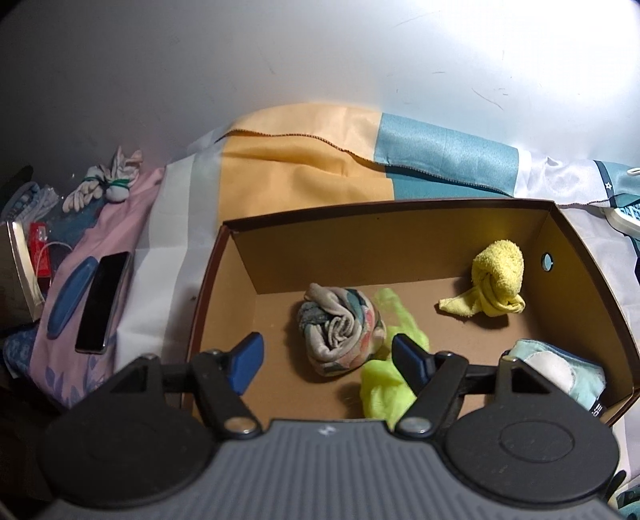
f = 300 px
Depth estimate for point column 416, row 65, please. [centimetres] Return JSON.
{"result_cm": 34.7}
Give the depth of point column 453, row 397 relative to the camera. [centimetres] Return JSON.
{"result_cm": 7.0}
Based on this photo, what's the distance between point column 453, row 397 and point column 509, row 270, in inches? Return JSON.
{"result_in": 8.6}
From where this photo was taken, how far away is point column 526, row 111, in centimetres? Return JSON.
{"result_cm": 35.5}
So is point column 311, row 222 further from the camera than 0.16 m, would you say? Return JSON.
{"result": true}
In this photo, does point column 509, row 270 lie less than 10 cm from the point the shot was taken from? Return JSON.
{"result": false}
